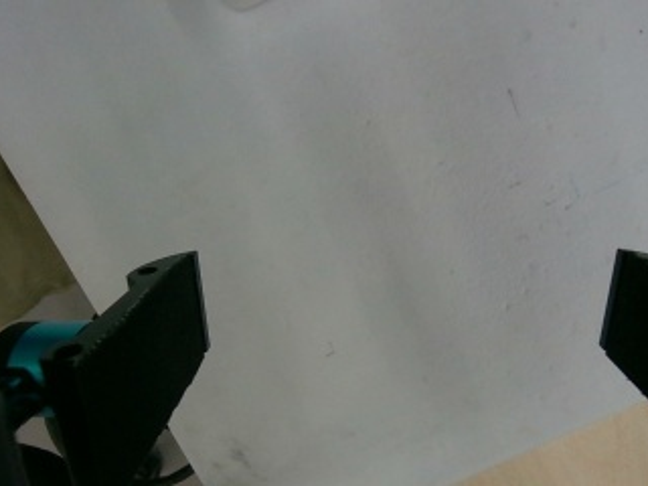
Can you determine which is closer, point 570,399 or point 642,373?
point 642,373

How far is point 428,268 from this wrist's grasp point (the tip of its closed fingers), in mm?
118

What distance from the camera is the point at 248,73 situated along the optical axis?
21.2cm

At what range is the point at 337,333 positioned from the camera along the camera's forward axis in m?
0.23

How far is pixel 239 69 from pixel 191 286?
14.4 centimetres

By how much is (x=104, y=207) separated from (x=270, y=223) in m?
0.08

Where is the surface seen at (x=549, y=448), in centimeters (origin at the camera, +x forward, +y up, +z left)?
(25.6, -12.4, -13.7)

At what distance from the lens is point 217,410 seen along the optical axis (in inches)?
9.54

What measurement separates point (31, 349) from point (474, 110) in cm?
19.9

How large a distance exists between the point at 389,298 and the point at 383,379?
0.149ft

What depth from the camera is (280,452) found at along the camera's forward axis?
24.5 cm

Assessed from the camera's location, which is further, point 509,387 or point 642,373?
point 509,387

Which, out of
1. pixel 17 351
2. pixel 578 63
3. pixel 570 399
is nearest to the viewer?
pixel 17 351

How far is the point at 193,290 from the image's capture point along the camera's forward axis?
0.10 m

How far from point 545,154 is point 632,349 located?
14.8 centimetres

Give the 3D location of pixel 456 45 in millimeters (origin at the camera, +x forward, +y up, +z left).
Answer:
(204, 94, -63)

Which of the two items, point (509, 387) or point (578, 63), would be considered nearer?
point (578, 63)

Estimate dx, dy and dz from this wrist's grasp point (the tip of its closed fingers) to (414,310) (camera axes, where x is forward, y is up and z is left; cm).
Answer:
(11.6, -2.9, -3.0)

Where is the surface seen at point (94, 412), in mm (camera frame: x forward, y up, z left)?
(66, -24, 33)

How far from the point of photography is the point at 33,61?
0.709ft

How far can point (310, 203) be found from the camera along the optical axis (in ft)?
0.72

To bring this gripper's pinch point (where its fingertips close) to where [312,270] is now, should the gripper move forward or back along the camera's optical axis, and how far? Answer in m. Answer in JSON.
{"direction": "forward", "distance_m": 0.115}

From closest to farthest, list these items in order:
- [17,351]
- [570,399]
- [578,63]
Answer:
[17,351] → [578,63] → [570,399]

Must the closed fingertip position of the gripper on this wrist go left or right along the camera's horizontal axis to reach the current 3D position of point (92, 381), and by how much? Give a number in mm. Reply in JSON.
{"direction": "left", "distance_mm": 50}

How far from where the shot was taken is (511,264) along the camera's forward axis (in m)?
0.22

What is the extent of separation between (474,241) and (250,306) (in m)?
0.12

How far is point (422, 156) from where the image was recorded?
0.21 metres
